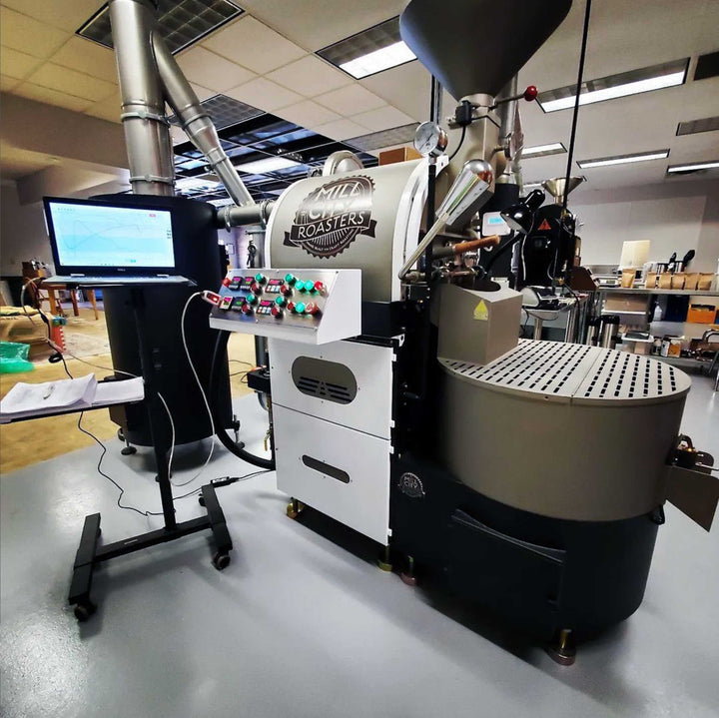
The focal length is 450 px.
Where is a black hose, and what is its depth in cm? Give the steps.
Location: (216, 415)
Endpoints: (218, 332), (253, 465)
Span in pixels = √((253 − 218)² + (465 − 332)²) = 138 px
Actual span ≈ 56.2 cm
Depth = focal length × actual span / span in pixels = 450 × 56.2 / 138 = 183.3 cm
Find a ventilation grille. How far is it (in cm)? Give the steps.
Location: (575, 371)
Endpoints: (441, 361), (689, 381)
Span in pixels = √((689 − 441)² + (381 − 361)²) = 249 px
Actual span ≈ 70.1 cm
Depth = focal length × actual span / span in pixels = 450 × 70.1 / 249 = 126.7 cm
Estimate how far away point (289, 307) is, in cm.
126.9
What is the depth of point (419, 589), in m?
1.50
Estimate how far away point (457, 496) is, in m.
1.32
